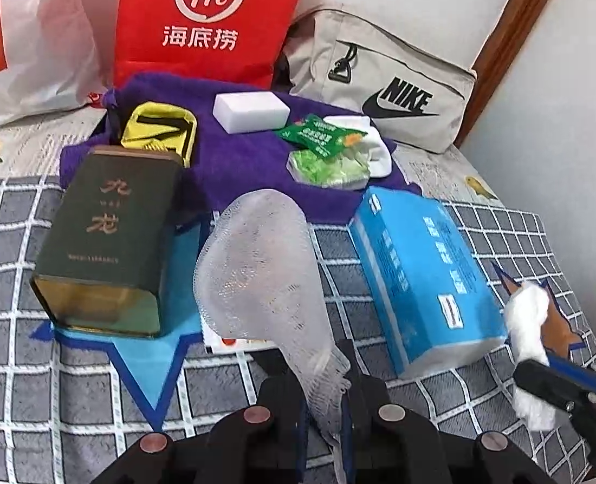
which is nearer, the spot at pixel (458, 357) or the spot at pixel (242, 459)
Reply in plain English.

Of the spot at pixel (458, 357) and the spot at pixel (242, 459), the lower depth value goes to the spot at pixel (242, 459).

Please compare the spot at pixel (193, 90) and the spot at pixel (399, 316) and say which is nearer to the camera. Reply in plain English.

Between the spot at pixel (193, 90) and the spot at pixel (399, 316), the one that comes first in depth is the spot at pixel (399, 316).

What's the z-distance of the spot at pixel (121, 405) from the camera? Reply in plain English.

From where the picture was taken, the spot at pixel (121, 405) is about 16.0 centimetres away.

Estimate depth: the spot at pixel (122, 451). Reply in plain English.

Seen from the camera, the spot at pixel (122, 451) lies at a depth of 14.1 centimetres.

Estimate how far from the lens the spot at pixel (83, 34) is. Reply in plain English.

From the viewpoint of this photo, the spot at pixel (83, 34) is 28.6 centimetres away.

